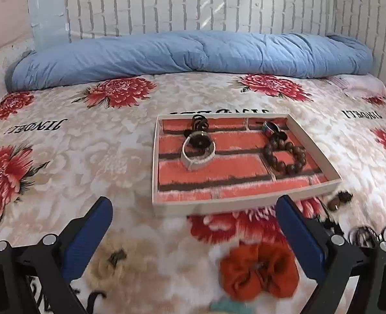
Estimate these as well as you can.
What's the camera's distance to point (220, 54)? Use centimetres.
about 72.6 cm

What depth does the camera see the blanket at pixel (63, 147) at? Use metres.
about 0.392 m

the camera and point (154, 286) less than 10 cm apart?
no

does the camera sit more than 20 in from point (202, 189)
no

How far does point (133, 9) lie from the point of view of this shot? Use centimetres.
about 87.5 cm

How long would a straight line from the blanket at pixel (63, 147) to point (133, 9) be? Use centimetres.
about 94.5 cm

